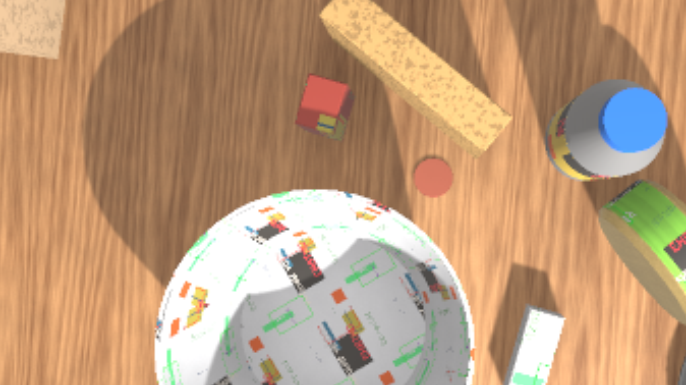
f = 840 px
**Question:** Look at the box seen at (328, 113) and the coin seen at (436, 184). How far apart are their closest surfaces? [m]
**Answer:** 0.049

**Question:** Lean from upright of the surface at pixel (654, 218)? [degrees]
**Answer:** 53

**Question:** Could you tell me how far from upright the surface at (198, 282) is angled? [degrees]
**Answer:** 15

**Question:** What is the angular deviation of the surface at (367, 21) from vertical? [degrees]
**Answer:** 90

